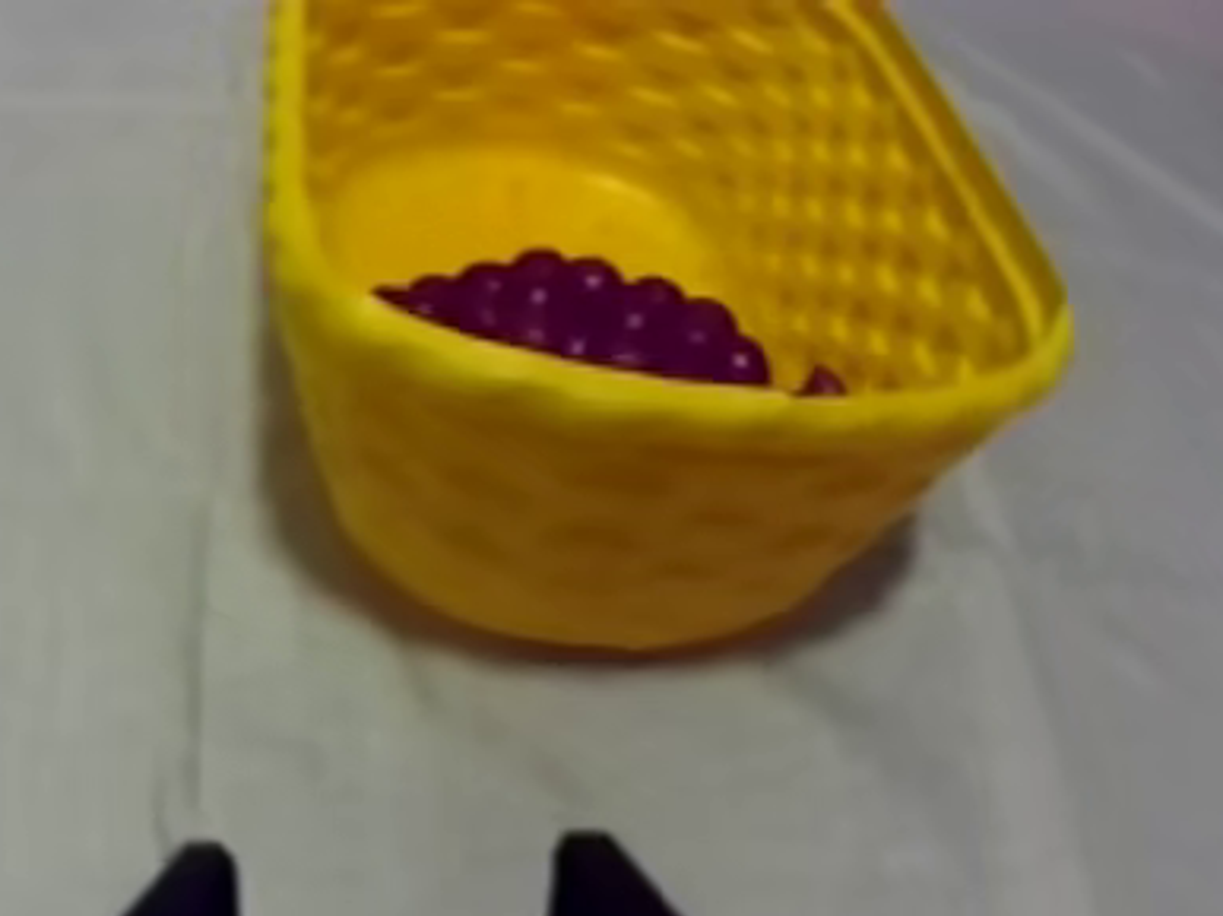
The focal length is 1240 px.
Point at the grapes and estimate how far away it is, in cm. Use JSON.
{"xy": [590, 312], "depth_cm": 29.9}
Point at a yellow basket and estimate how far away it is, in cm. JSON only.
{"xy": [673, 508], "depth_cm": 23.6}
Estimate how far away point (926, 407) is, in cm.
21.7
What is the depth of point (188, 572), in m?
0.30
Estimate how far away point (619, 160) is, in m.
0.40
